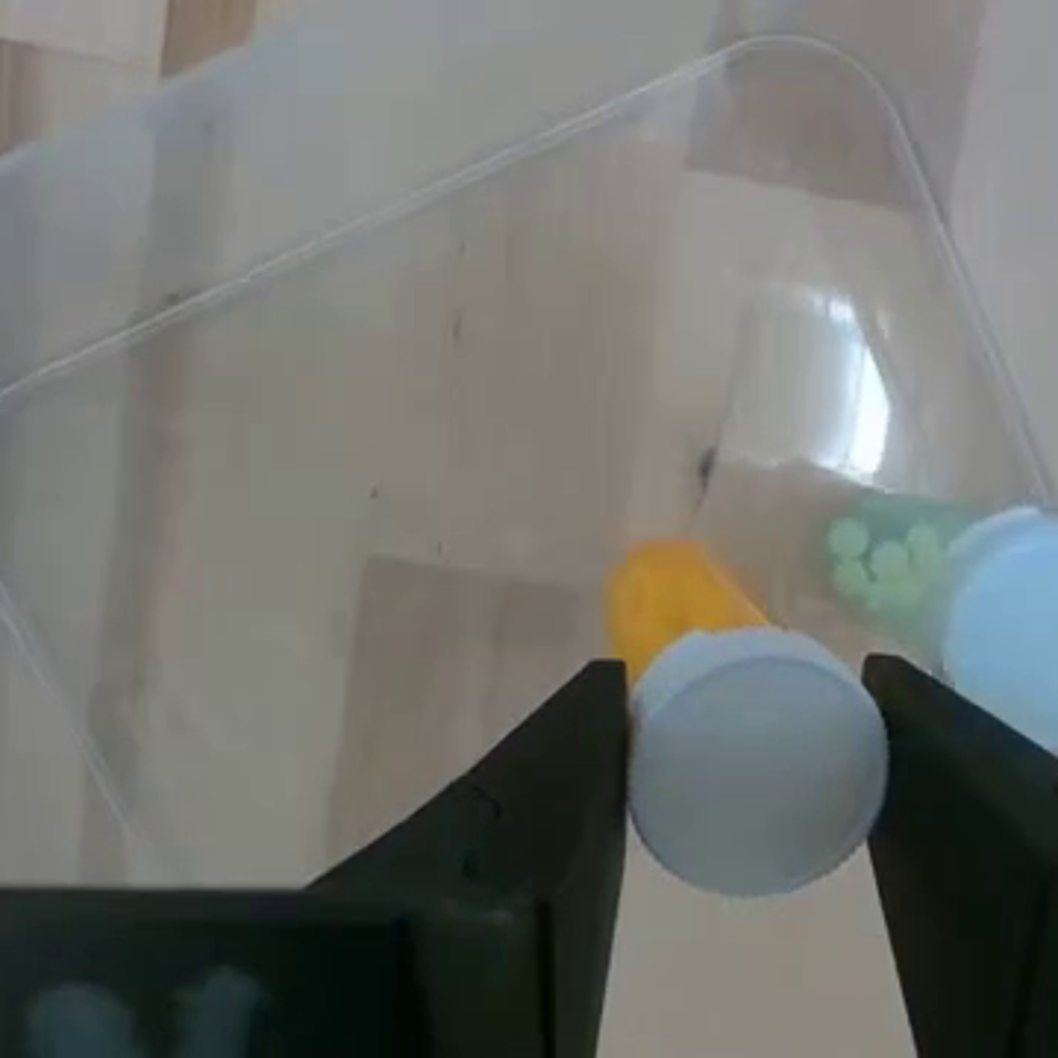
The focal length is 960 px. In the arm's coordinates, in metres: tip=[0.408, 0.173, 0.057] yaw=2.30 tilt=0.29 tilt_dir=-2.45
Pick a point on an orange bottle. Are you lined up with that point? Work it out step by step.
Orange bottle: at (739, 733)
Where the gripper would land: (724, 695)
Gap right in the picture ~ -0.001 m
Gap up in the picture ~ -0.001 m
Picture right, in the arm's axes = (cos(yaw), sin(yaw)) = (cos(2.30), sin(2.30)) = (-0.666, 0.746)
Picture up, in the arm's axes = (-sin(yaw), cos(yaw)) = (-0.746, -0.666)
Move = gap right * picture right + gap up * picture up = -0.001 * (-0.666, 0.746) + (-0.001) * (-0.746, -0.666) = (0.001, 0.000) m
Target = tip + move = (0.408, 0.173) + (0.001, 0.000) = (0.409, 0.173) m
Distance to move = sqrt(0.001**2 + 0.000**2) = 0.001 m
Lined up (within 0.02 m)? 0.001 < 0.02, so yes
